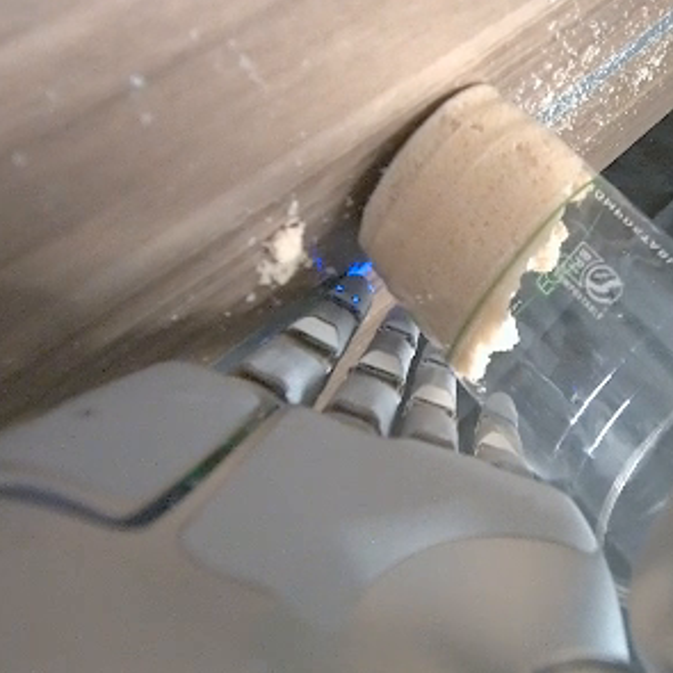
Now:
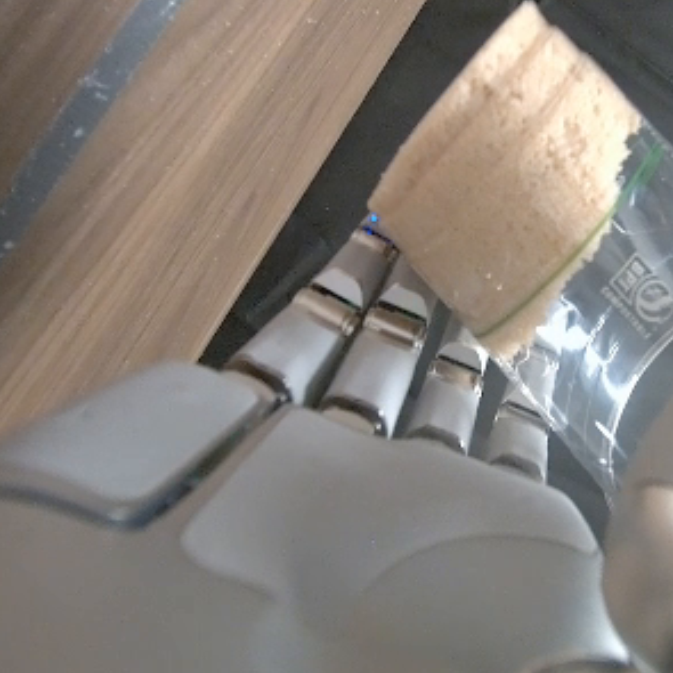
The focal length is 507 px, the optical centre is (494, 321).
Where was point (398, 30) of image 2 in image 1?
hidden
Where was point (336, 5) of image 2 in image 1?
hidden
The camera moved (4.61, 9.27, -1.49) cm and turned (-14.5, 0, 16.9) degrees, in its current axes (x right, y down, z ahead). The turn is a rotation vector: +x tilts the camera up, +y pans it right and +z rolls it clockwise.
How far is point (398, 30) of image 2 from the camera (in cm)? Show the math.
In image 1: hidden, so can't triangulate
Depth by eye ≈ 45.7 cm
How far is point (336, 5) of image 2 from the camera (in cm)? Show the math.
In image 1: hidden, so can't triangulate
Depth by eye ≈ 32.4 cm
